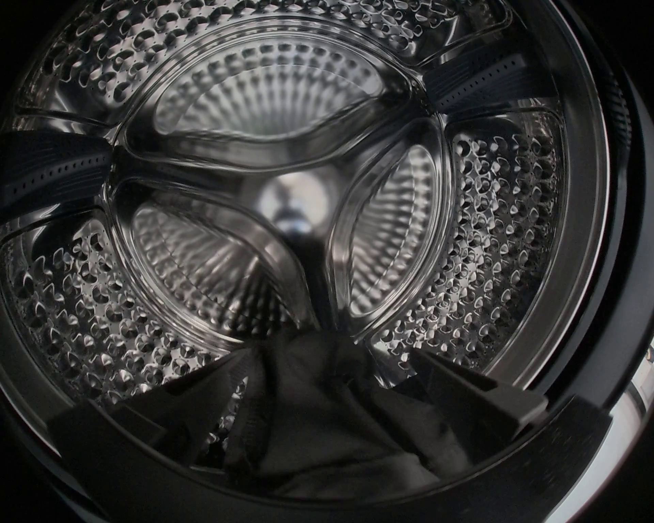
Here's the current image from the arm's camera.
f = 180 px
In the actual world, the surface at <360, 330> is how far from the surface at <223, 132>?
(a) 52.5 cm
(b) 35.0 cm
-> (b)
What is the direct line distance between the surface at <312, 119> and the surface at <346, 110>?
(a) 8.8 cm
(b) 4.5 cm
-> (b)
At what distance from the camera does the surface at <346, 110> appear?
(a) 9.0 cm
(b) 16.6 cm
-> (b)
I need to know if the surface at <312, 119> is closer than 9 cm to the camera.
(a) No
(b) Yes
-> (a)
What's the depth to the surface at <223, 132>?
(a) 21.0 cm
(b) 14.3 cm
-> (b)
